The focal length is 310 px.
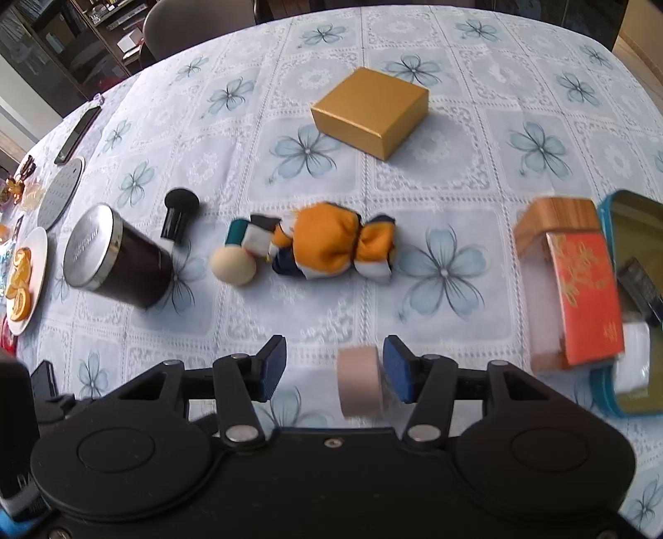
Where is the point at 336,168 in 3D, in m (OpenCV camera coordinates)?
(0.002, -0.101, 0.296)

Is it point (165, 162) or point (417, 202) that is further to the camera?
point (165, 162)

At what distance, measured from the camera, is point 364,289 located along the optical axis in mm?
251

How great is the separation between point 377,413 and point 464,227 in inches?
6.70

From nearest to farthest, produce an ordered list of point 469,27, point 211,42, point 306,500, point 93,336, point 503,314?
point 306,500
point 503,314
point 93,336
point 469,27
point 211,42

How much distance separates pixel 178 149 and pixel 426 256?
0.34 meters

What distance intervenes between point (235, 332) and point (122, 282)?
4.52 inches

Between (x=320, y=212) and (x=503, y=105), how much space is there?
26.5cm

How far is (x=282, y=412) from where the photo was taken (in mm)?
230

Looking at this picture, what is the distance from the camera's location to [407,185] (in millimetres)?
275

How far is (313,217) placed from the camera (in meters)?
0.23

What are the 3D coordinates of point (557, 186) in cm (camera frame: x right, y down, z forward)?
(22.6, -8.5, 24.5)

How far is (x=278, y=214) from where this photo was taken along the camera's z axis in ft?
0.95

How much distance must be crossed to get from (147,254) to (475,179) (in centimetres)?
32.0

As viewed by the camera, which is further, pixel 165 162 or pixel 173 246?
pixel 165 162

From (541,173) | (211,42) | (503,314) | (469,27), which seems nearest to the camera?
(503,314)

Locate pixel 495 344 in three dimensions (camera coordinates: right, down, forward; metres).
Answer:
(0.127, 0.058, 0.216)

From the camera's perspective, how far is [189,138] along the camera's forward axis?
14.25 inches

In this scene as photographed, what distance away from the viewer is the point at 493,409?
2.48 inches

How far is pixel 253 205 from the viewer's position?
300 mm

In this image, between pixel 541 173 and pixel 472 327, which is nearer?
pixel 472 327

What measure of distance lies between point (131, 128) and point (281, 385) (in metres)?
0.50

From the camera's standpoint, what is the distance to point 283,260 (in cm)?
23.4
